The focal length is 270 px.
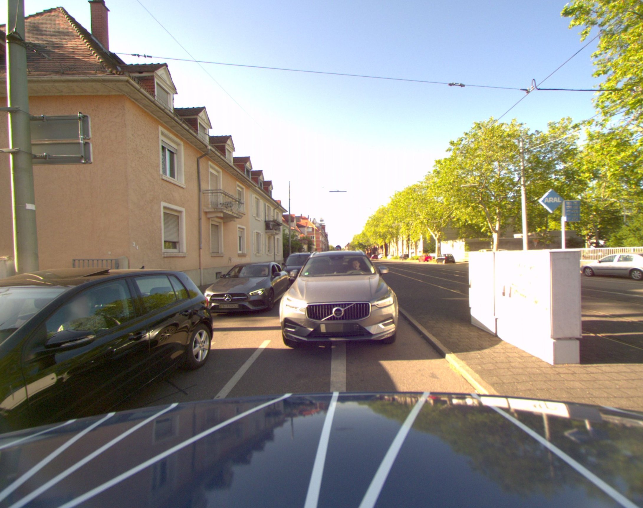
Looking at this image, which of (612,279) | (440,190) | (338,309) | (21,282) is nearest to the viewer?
(338,309)

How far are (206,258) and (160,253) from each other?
12.3 ft

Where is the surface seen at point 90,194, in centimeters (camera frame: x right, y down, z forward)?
(-785, -202, 970)

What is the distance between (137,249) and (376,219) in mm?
70111

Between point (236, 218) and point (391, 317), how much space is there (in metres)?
14.9

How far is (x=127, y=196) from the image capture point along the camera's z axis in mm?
9740

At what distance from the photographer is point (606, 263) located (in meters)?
14.5

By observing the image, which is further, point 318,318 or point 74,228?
point 74,228

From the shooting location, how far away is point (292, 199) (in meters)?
38.4

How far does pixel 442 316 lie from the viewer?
6356 mm

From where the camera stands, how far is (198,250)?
1432 centimetres

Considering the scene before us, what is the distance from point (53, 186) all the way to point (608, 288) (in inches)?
823

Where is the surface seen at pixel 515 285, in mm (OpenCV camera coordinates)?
(2765, 447, 3650)

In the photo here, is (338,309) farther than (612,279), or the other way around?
(612,279)

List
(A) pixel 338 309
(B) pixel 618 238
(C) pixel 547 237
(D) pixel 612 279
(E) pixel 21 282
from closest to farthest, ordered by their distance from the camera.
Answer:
(A) pixel 338 309, (E) pixel 21 282, (D) pixel 612 279, (B) pixel 618 238, (C) pixel 547 237

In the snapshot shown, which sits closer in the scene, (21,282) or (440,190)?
(21,282)

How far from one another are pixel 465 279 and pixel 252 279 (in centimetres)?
1146

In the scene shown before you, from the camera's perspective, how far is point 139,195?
10.3 meters

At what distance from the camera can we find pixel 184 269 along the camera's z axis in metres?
13.0

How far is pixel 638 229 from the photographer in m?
20.0

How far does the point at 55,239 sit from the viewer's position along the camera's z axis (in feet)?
32.1

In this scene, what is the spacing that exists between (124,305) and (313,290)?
8.66 ft

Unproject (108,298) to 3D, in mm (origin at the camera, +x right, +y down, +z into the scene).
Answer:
(-2159, 453, 2868)
